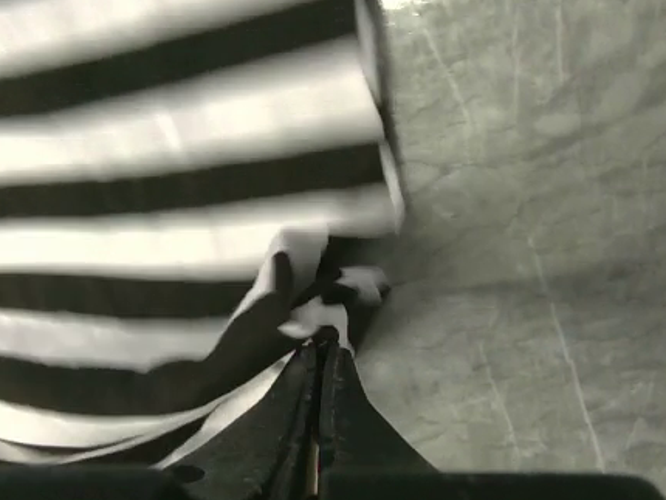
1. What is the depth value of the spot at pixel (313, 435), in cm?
9.4 centimetres or so.
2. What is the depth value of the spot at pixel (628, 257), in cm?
14.3 centimetres or so.
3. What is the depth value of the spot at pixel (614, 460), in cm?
16.4 centimetres or so.
